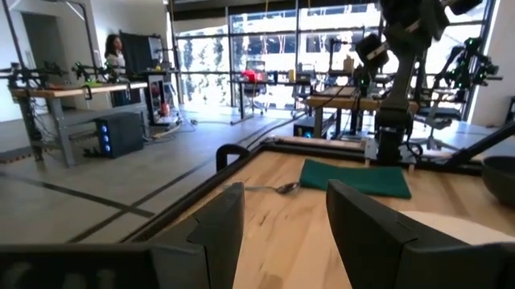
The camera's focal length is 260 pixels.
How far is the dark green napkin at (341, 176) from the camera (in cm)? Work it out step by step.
Actual size ≈ 23.0 cm
Edges: (301, 172), (406, 183)
Size in the image = √((406 - 301)² + (183 - 172)²) = 106 px
Depth = focal length × actual size / size in the image = 260 × 23.0 / 106 = 56.4 cm
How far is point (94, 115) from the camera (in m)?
3.236
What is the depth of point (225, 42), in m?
4.930
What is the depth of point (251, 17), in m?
4.669
